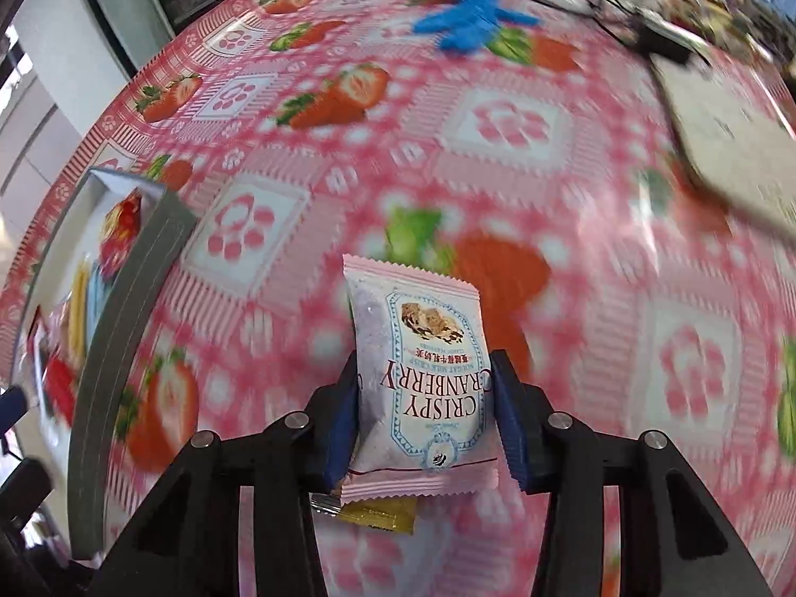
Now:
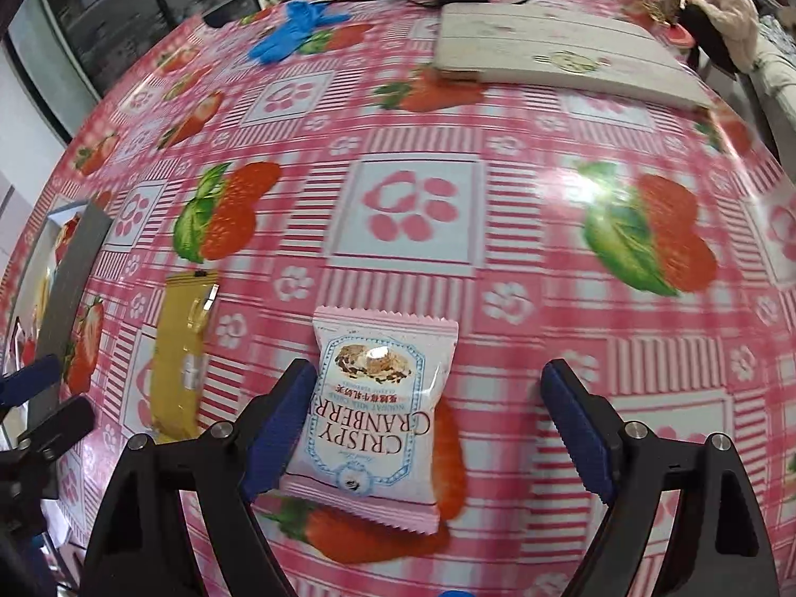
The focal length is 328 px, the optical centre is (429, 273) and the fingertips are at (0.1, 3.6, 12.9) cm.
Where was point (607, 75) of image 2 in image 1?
out of view
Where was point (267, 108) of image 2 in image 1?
[484, 131]
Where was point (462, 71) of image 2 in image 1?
[718, 190]
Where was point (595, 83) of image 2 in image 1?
out of view
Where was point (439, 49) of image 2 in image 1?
[687, 141]
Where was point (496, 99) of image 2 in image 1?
[738, 239]
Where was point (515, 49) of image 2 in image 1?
[743, 168]
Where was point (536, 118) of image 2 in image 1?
[764, 276]
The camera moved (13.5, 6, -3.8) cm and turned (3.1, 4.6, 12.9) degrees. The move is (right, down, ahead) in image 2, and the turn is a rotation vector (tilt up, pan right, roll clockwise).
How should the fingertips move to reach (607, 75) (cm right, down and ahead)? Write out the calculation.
Match in image 1: out of view, so can't triangulate
Depth ≈ 19.0 cm
Right of the camera ≈ 13.6 cm
Down from the camera ≈ -15.2 cm
From the fingertips = (right, down, depth) - fingertips = (13.6, -15.2, 19.0) - (0.1, 3.6, 12.9) = (13.5, -18.8, 6.1) cm
Between the fingers? no
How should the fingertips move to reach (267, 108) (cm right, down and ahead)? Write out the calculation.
Match in image 1: (484, 131)
Lens distortion: too large to triangulate
Depth ≈ 22.6 cm
Right of the camera ≈ -13.6 cm
Down from the camera ≈ -13.9 cm
From the fingertips = (right, down, depth) - fingertips = (-13.6, -13.9, 22.6) - (0.1, 3.6, 12.9) = (-13.7, -17.5, 9.7) cm
Between the fingers? no
